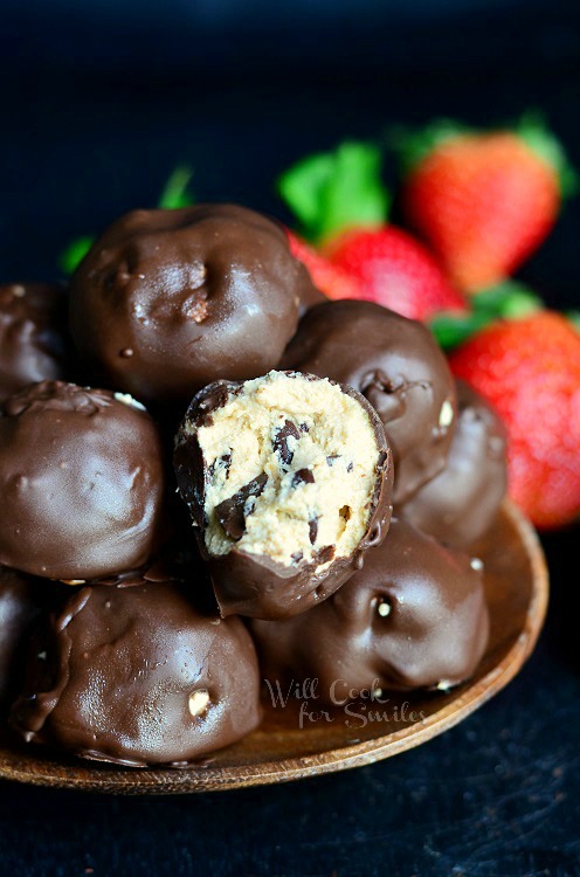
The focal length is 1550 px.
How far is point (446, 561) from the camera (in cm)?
24.8
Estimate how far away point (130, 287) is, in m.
0.234
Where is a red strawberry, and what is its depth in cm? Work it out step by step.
Position in the image: (364, 234)
Edge pixels: (303, 161), (429, 316)
Span in the image = sqrt((429 - 303)^2 + (316 - 161)^2) = 200 px
Physical span: about 4.5 cm
Distance = focal length * physical span / span in the image = 1550 * 4.5 / 200 = 34.9 cm
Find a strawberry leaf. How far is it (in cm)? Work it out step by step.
Position in the image: (485, 312)
Edge pixels: (434, 335), (533, 292)
Span in the image = sqrt((533 - 434)^2 + (335 - 292)^2) = 108 px
Physical span: about 2.3 cm
Distance = focal length * physical span / span in the image = 1550 * 2.3 / 108 = 33.0 cm
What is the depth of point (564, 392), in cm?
30.6
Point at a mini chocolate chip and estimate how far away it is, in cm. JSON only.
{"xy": [236, 506], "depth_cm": 22.0}
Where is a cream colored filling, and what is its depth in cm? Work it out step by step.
Position in the image: (284, 463)
Edge pixels: (280, 372), (301, 561)
Span in the image = sqrt((301 - 280)^2 + (561 - 372)^2) = 190 px
Physical span: about 2.7 cm
Distance = focal length * physical span / span in the image = 1550 * 2.7 / 190 = 22.0 cm
